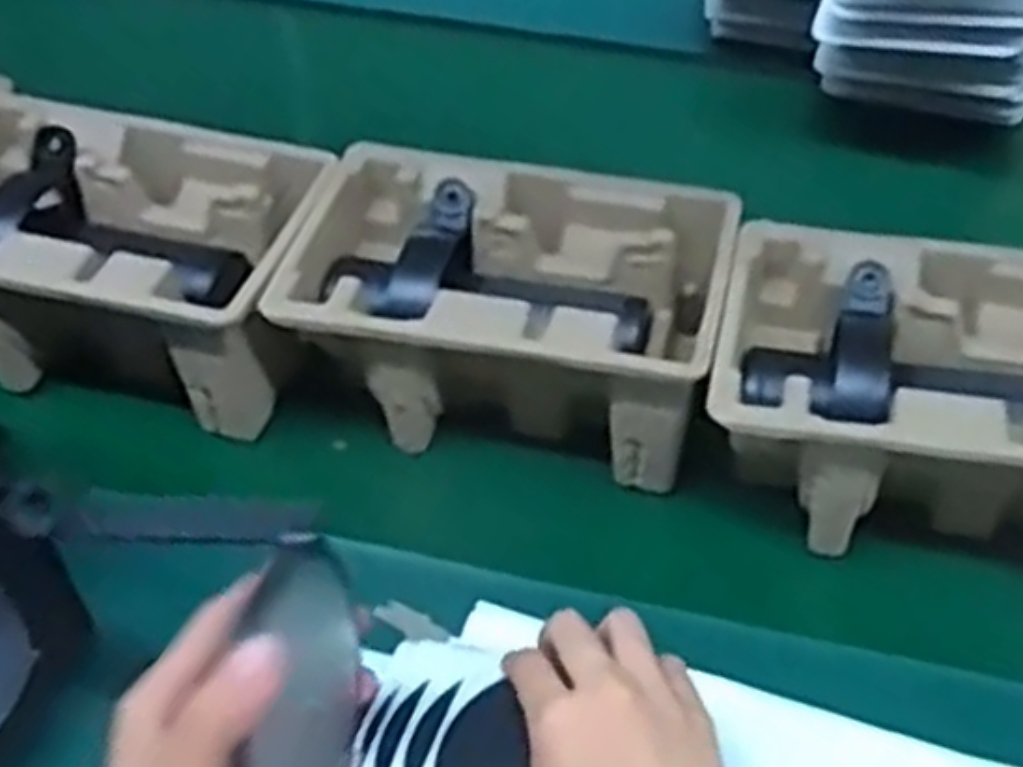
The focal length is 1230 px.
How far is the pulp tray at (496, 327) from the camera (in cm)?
66.8
